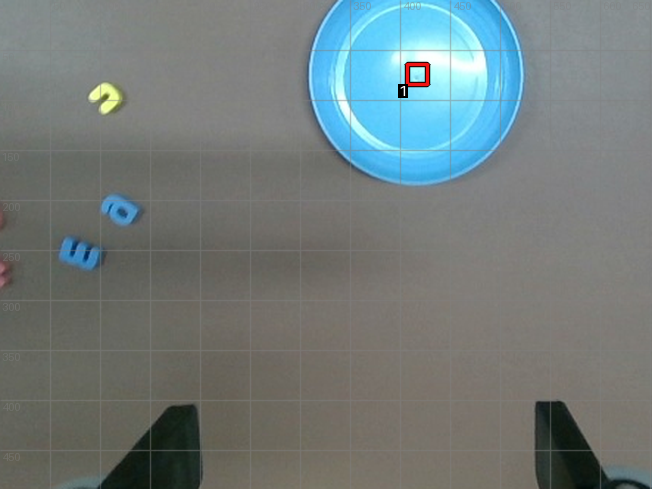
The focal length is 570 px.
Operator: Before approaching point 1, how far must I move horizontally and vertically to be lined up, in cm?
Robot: Right: 2.5 centimetres / up: 13.7 centimetres
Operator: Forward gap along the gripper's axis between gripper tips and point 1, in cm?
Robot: 39.7 centimetres
